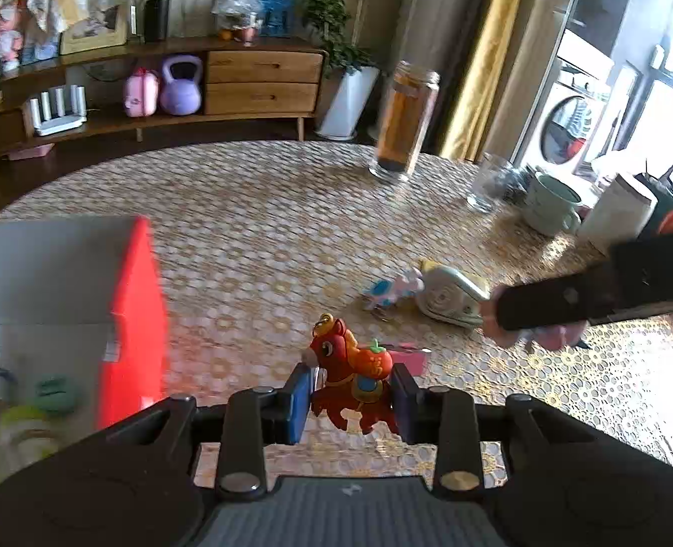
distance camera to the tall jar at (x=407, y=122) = 48.6 cm.
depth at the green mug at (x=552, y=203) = 48.5 cm.
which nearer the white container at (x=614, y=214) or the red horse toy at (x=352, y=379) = The red horse toy.
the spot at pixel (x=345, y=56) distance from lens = 149.4 cm.
